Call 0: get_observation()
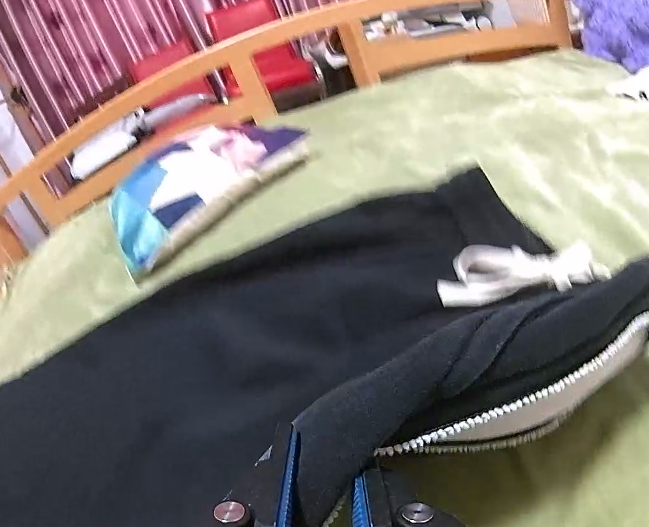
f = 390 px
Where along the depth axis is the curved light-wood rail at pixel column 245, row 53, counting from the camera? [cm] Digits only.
83.8
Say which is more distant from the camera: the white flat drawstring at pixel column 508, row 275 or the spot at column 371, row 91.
spot at column 371, row 91
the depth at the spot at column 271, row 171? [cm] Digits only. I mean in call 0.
62.5
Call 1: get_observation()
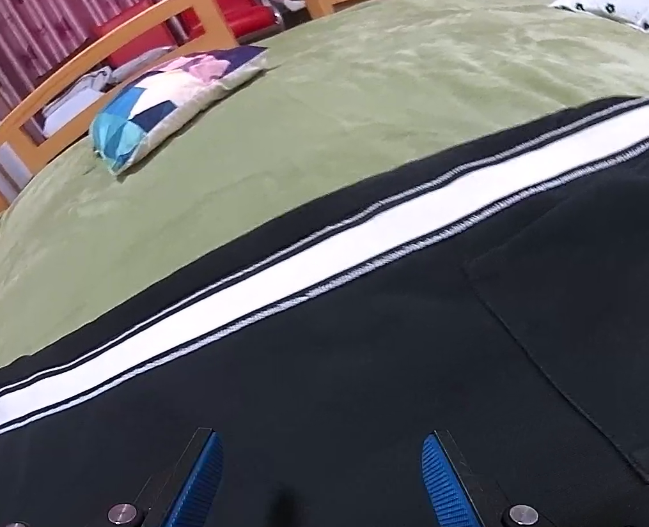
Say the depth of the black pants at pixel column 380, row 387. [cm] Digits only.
17.3
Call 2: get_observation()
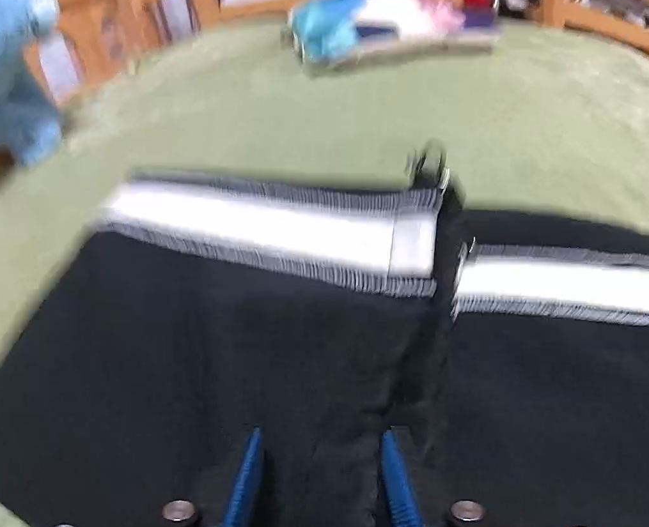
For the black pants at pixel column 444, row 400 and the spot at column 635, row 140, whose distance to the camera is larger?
spot at column 635, row 140
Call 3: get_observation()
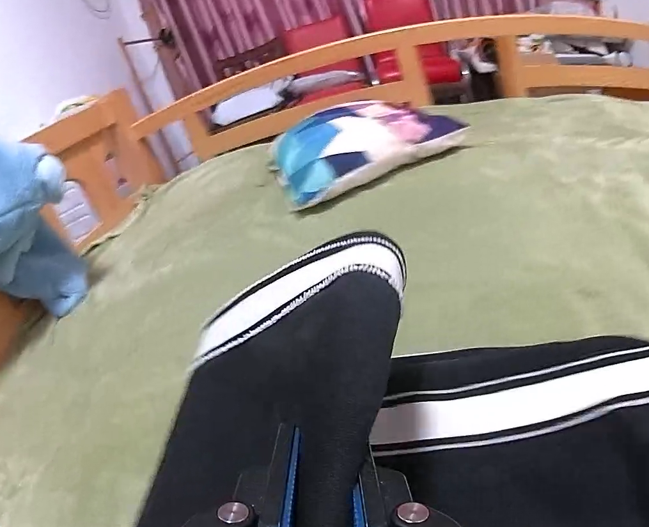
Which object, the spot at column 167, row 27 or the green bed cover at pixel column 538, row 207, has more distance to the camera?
spot at column 167, row 27
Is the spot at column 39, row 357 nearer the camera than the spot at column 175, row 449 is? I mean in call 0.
No.
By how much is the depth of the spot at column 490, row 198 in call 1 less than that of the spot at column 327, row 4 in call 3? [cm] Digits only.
170.8
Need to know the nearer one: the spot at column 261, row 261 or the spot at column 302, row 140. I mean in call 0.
spot at column 261, row 261
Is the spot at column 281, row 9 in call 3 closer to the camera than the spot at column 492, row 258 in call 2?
No.
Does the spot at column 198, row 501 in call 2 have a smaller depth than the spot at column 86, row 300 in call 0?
Yes.
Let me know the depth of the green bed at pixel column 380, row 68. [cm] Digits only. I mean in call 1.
52.7
